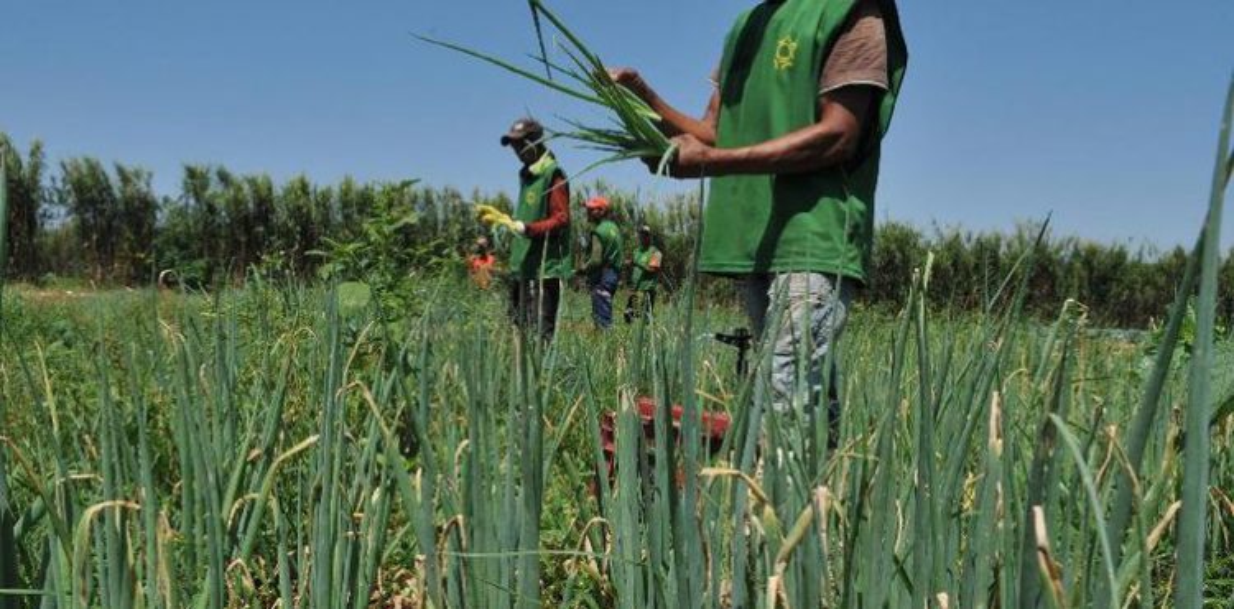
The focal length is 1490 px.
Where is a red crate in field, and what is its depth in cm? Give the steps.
Pixel: (647, 417)
Edges: (601, 433), (731, 423)
Size in the image = sqrt((731 - 601)^2 + (433 - 423)^2) = 130 px
True size: about 33.1 cm
Depth = focal length * true size / size in the image = 1490 * 33.1 / 130 = 379.4 cm
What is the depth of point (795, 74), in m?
3.996
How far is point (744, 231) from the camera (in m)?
4.182
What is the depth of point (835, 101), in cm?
391.0
